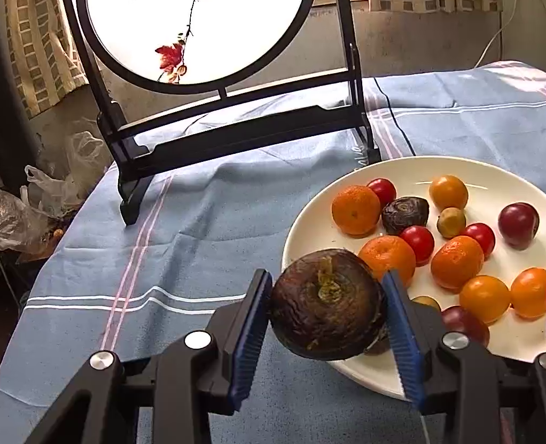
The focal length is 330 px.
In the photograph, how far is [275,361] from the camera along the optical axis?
23.1 cm

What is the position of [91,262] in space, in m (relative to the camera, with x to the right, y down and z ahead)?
(-0.234, 0.055, 0.374)

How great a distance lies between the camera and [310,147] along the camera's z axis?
0.460 m

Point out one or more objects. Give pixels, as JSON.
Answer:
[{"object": "dark brown water chestnut", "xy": [328, 311]}]

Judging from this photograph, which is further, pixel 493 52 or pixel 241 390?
pixel 493 52

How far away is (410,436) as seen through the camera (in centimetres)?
16.4

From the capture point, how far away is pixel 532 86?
0.437 meters

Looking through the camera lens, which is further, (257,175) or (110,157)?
(110,157)

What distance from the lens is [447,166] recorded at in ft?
1.009

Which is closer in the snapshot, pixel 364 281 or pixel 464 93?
pixel 364 281

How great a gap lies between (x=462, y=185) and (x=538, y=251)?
98mm

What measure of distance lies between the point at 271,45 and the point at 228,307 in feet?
1.160

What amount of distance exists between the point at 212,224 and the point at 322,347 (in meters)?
0.290

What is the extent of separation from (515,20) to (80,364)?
4.655 ft

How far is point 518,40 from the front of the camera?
0.791 m

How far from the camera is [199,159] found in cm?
45.0

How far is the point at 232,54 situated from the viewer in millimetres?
365

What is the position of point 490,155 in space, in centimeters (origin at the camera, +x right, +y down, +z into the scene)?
(27.2, -8.2, 34.3)
